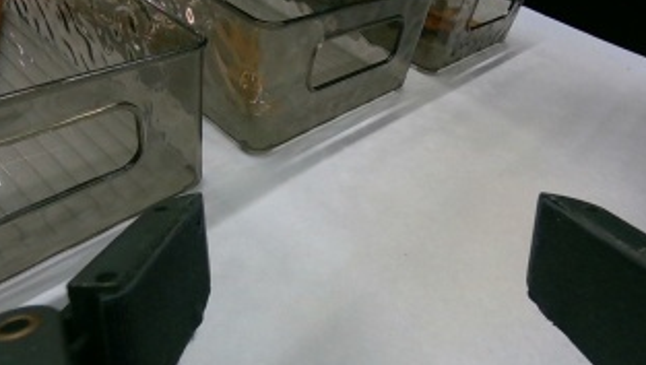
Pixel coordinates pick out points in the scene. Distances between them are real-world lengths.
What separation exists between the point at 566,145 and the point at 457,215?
0.135 metres

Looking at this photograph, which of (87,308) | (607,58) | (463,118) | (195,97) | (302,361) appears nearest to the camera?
(87,308)

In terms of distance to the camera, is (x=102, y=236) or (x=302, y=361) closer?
(x=302, y=361)

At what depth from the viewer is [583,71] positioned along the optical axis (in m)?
0.429

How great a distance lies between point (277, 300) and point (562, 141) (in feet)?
0.821

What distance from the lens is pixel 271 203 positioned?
22.6cm

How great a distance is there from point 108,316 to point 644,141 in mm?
403

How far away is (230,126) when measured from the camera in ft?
0.826

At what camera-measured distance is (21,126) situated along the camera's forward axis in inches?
5.51

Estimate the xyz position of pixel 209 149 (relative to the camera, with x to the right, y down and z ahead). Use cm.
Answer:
(-6.2, -1.8, 24.9)

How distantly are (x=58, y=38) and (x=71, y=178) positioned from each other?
0.124 m

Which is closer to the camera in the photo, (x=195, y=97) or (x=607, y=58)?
(x=195, y=97)

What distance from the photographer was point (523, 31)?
48.1 centimetres

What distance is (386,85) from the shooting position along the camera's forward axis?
0.315 metres

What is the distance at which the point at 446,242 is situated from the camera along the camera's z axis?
0.226m

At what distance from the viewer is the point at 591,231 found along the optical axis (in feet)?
0.260

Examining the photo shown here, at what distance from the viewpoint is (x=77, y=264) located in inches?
7.11

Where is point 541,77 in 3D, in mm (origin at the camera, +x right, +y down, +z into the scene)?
(198, -95, 402)

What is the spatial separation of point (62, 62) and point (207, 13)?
12.3 centimetres

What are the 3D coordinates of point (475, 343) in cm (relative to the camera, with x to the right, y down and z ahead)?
(6.4, 6.7, 18.5)

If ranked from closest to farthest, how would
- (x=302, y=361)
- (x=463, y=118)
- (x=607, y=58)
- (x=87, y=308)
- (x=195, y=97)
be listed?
(x=87, y=308) < (x=302, y=361) < (x=195, y=97) < (x=463, y=118) < (x=607, y=58)

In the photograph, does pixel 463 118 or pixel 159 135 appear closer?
pixel 159 135

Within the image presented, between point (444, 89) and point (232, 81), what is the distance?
0.611 feet
